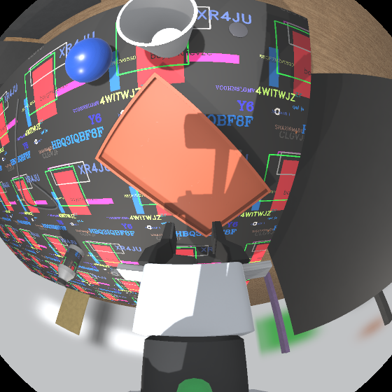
(1) distance from fingertips to the bottle seen at (69, 264)?
1) 89.2 cm
2) 42.2 cm
Solution: 2)
(2) The coin seen at (238, 29): nearer than 10 cm to the end effector's fingertips?
1) No
2) Yes
Solution: 1)
(3) Tell me if the cup seen at (157, 27) is further right than the fingers.
1) Yes
2) No
Solution: 2)
(4) How far should you strafe to line up with the nut seen at (115, 271)?
1) right 25.4 cm
2) left 25.4 cm
Solution: 2)
(5) What distance lies between the ball seen at (89, 62) and the tips of the gripper?
1) 30.9 cm
2) 64.7 cm
3) 21.4 cm
4) 44.7 cm
Solution: 3)
